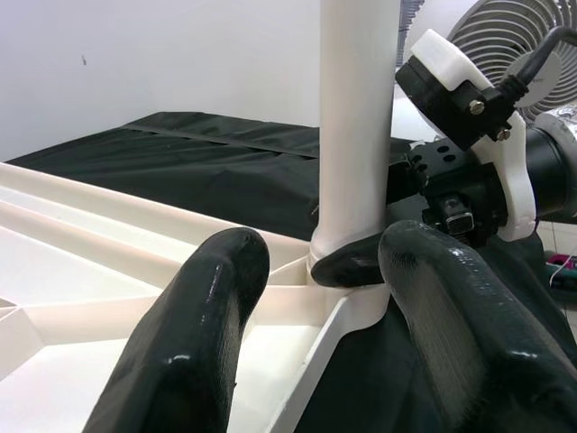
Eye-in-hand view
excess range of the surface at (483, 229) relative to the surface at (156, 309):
12.2 cm
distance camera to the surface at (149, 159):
49.3 cm
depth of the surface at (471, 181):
18.2 cm
